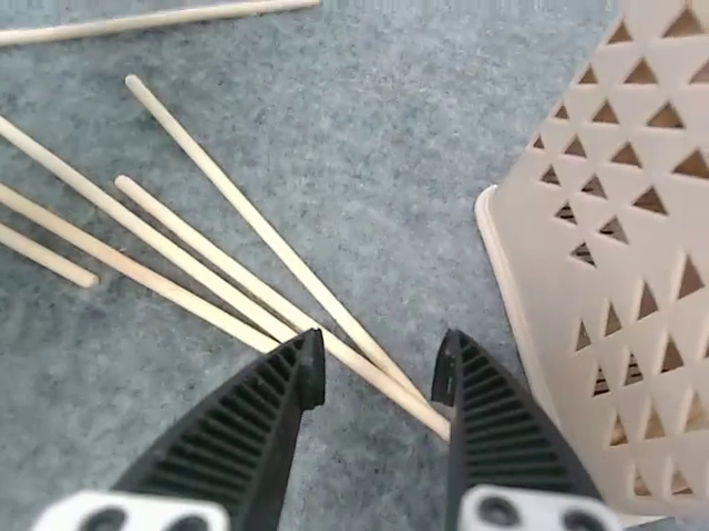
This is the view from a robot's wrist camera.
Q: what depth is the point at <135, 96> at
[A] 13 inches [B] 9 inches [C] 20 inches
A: B
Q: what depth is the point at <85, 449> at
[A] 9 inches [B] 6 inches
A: B
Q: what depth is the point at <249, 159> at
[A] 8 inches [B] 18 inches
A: A
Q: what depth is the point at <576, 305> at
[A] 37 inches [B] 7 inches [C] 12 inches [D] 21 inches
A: B
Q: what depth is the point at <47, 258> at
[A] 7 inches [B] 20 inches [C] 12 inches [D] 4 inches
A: A
